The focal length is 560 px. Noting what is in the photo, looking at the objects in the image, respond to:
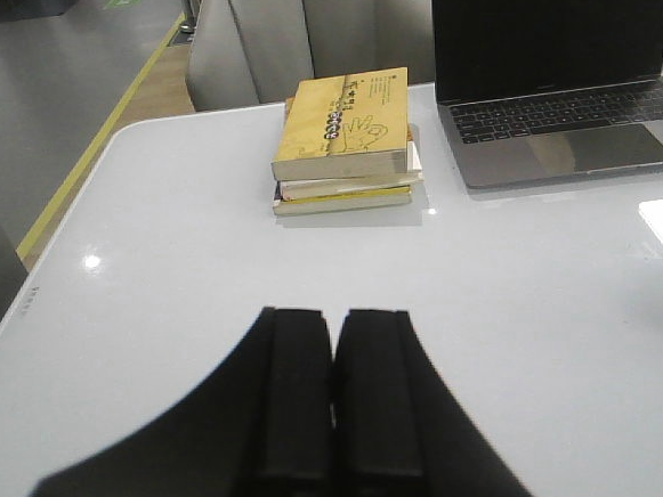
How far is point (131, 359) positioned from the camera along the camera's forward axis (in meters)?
0.49

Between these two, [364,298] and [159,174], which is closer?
[364,298]

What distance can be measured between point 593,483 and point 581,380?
78mm

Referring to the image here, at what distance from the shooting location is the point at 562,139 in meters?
0.65

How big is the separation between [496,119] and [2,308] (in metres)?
0.68

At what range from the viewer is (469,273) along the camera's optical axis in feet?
1.69

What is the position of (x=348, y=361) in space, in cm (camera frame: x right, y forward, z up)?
(0.3, 9.6, -1.9)

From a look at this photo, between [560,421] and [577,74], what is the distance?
0.52 meters

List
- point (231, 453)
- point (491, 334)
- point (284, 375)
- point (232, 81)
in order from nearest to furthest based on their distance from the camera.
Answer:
point (231, 453) → point (284, 375) → point (491, 334) → point (232, 81)

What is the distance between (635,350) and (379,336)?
15.54 inches

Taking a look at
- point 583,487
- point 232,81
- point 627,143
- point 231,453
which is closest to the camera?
point 231,453

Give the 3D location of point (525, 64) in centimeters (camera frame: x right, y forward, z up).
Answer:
(25.6, 73.3, 24.3)

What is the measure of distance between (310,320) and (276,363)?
1.7 centimetres

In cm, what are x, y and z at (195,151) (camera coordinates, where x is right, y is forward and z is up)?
(-18.6, 76.6, 13.4)

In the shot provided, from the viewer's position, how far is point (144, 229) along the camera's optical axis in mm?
636

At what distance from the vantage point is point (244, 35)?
1030mm

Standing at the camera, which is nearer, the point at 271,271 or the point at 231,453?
the point at 231,453

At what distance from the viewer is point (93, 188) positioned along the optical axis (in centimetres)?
72.2

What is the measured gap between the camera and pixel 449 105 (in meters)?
0.75

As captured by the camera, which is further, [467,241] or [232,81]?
[232,81]

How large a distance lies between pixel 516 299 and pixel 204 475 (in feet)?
1.48

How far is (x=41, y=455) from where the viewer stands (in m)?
0.42

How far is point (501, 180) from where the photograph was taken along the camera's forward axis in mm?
603
